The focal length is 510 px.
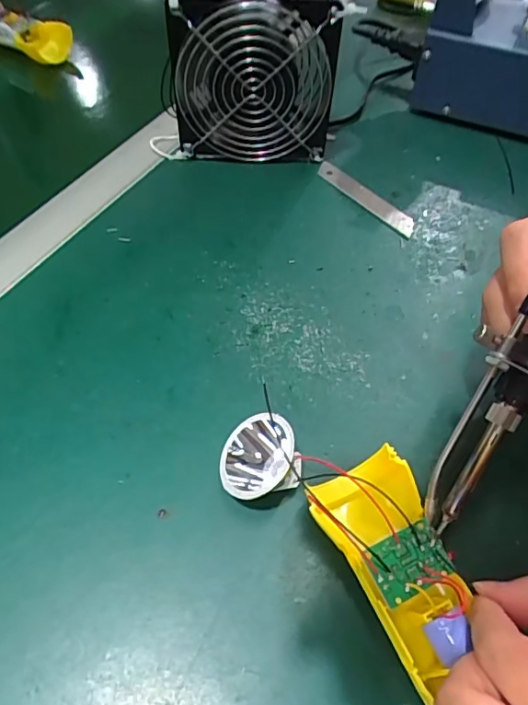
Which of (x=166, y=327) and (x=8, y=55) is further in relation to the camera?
(x=8, y=55)

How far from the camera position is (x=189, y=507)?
0.876 ft

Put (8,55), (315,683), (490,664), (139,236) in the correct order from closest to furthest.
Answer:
(490,664), (315,683), (139,236), (8,55)

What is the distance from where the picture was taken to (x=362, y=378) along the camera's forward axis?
1.025ft

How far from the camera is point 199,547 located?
25.6cm

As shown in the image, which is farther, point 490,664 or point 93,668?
point 93,668

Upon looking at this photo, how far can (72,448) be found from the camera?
284 mm

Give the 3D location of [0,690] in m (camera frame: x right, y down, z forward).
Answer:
(-0.113, 0.145, 0.220)

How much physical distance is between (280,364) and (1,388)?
16.7 cm

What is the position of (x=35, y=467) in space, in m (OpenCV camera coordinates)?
(-0.123, 0.062, 0.276)

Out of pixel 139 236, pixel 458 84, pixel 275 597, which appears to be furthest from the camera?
pixel 458 84

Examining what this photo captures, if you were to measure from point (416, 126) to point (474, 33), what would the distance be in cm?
8.1

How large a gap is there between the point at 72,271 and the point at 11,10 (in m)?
0.370

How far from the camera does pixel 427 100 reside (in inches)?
17.57

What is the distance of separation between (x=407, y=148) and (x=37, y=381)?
35.1cm

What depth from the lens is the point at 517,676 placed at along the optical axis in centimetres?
16.3

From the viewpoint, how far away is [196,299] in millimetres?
347

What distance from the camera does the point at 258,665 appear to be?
0.228 m

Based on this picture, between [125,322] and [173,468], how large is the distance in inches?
4.33

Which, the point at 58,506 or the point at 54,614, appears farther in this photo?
the point at 58,506

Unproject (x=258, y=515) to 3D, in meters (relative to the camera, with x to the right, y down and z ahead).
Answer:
(-0.003, 0.085, 0.266)

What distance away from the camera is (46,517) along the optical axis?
26.2 cm

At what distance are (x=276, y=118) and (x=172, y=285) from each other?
0.519 ft
